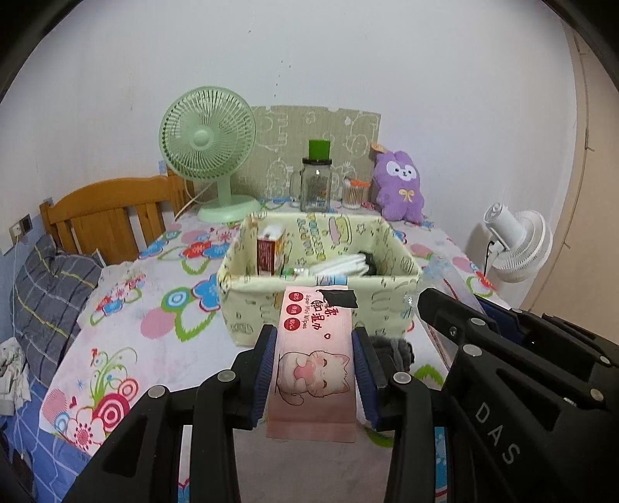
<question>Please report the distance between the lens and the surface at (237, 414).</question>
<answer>roughly 6.3 cm</answer>
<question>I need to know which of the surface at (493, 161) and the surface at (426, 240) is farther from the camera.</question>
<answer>the surface at (493, 161)</answer>
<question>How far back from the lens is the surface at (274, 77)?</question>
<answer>roughly 48.8 cm</answer>
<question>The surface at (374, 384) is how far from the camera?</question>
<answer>roughly 7.3 cm</answer>
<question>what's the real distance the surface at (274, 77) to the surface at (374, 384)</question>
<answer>roughly 71.2 cm</answer>
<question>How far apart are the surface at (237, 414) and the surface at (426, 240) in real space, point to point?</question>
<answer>roughly 53.2 cm</answer>
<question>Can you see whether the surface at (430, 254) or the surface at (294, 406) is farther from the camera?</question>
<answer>the surface at (430, 254)</answer>
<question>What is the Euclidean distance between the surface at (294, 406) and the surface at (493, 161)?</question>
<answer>roughly 95.8 cm</answer>
